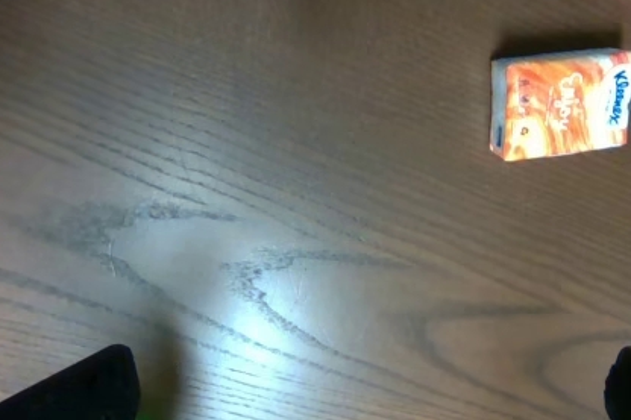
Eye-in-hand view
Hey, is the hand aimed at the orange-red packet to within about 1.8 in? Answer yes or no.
no
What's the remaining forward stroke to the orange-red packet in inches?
7.3 in
